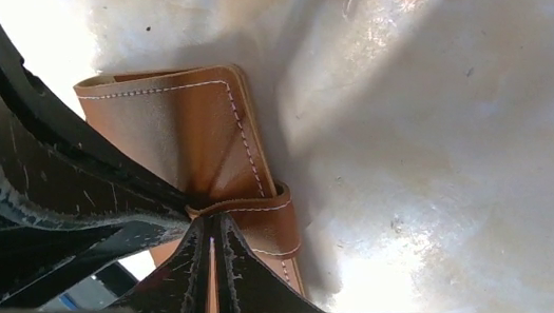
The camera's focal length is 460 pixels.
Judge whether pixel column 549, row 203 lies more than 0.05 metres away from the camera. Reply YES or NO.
YES
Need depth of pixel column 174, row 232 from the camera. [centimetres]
Around 14.6 centimetres.
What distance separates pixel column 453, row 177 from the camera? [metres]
Roughly 0.119 metres from the viewpoint.
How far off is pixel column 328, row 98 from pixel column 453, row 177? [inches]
I'd say 1.5 inches.
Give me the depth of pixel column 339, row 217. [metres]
0.145 metres from the camera.
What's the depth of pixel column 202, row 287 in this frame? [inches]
3.5 inches.
